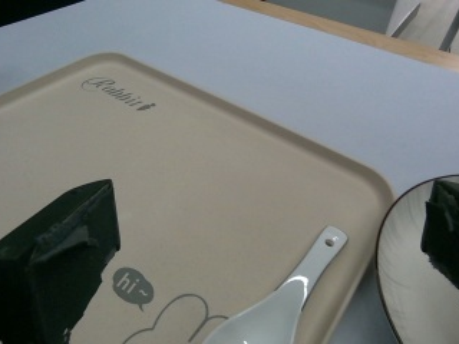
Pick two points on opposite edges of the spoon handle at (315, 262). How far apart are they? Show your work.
Actual size ~ 1.5 cm
Edges: (305, 255), (324, 268)
Size in pixels = sqrt((324 - 305)**2 + (268 - 255)**2) = 23 px
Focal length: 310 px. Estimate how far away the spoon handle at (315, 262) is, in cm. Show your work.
Depth = focal length * actual size / size in pixels = 310 * 1.5 / 23 = 20.2 cm
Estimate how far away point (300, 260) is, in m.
0.212
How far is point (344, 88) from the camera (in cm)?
35.8
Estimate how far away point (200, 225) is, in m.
0.230
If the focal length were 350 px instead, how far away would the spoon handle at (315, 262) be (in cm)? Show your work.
Depth = focal length * actual size / size in pixels = 350 * 1.5 / 23 = 22.8 cm
